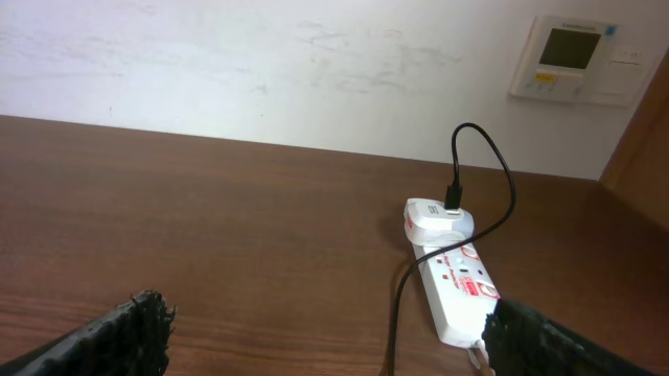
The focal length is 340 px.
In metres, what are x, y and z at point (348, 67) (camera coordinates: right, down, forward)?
(0.029, -0.202, 0.574)

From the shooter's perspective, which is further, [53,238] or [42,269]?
[53,238]

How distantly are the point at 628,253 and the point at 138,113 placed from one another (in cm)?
79.5

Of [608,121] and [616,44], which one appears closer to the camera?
[616,44]

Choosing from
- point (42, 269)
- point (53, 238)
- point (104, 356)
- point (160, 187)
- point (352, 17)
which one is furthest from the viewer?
point (352, 17)

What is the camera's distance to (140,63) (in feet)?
1.85

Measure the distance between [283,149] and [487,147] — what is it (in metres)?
0.38

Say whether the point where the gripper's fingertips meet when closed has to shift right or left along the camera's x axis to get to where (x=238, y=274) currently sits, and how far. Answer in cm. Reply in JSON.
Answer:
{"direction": "left", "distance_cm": 9.1}

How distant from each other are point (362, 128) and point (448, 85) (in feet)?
0.55

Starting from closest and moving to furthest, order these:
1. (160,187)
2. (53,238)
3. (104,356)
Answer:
(104,356) → (53,238) → (160,187)

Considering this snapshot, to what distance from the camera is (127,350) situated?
77 mm

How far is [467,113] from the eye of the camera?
610 mm

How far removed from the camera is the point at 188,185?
47.5cm

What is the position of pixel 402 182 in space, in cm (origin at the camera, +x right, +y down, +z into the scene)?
(11.7, -0.7, 55.8)

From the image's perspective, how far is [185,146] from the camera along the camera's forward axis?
58.4 centimetres

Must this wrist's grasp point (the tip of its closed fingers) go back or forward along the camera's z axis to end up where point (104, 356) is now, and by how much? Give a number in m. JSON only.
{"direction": "back", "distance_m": 0.025}

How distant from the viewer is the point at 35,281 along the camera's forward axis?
0.30 meters

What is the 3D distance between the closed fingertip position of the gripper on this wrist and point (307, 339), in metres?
0.21

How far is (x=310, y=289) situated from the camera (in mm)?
327

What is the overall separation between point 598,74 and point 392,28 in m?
0.36

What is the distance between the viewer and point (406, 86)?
588mm

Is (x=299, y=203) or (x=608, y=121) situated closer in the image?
(x=299, y=203)

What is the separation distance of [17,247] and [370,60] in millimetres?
521

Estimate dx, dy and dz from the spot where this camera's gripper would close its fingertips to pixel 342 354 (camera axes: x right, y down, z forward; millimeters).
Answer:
(9, 101, 178)

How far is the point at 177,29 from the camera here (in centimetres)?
54.2

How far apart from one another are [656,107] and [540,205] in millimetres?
265

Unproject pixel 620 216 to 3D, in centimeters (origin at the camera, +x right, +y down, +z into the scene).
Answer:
(47.1, 4.9, 54.7)
